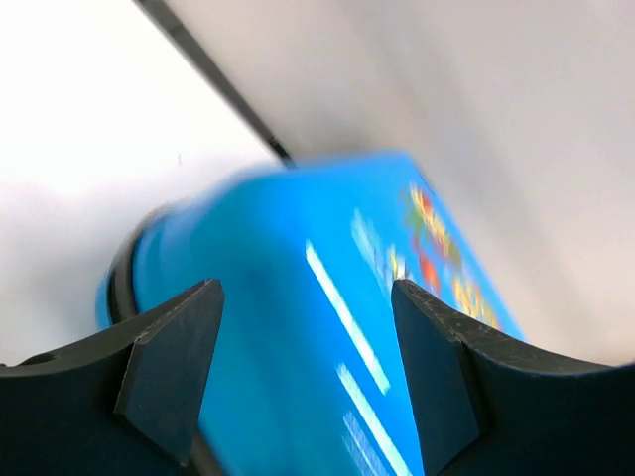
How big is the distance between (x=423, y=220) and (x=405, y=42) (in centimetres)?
27.2

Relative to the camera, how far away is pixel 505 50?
482 mm

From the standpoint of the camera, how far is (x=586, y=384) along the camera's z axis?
4.5cm

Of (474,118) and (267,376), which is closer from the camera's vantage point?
(267,376)

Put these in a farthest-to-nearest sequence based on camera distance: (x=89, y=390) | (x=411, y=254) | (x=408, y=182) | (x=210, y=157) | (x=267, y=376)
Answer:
(x=210, y=157)
(x=408, y=182)
(x=411, y=254)
(x=267, y=376)
(x=89, y=390)

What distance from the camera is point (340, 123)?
592 mm

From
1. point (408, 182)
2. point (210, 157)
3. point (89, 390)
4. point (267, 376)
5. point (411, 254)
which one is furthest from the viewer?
point (210, 157)

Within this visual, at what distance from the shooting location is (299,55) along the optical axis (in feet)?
1.759

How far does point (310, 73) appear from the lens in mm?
552

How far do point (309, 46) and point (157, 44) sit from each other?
0.644ft

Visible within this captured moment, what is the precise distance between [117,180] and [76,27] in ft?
0.592

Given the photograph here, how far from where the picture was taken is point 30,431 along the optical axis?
0.057 meters

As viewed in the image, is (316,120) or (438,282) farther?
(316,120)

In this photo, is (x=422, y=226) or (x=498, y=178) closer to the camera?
(x=422, y=226)

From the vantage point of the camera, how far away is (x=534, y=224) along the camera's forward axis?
63.3cm

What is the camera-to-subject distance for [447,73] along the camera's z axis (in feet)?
1.685

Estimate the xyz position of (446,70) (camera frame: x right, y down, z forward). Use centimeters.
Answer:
(17.1, -21.9, 51.1)

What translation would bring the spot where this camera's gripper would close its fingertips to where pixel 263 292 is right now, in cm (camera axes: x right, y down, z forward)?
(-2.0, 1.0, 4.1)

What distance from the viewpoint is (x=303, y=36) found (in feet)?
1.702

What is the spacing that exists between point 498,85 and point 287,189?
16.76 inches

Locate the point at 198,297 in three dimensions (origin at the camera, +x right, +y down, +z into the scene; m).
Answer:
(-0.038, 0.019, 0.124)

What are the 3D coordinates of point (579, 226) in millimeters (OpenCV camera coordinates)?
(423, -17, 620)

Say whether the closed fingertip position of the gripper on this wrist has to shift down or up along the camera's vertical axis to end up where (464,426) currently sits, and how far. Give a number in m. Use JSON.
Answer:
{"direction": "down", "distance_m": 0.021}

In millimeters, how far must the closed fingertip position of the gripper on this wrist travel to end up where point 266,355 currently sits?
58

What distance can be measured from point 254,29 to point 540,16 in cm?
35.4

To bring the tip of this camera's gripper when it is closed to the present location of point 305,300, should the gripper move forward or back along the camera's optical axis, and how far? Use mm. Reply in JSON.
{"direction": "forward", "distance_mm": 45}
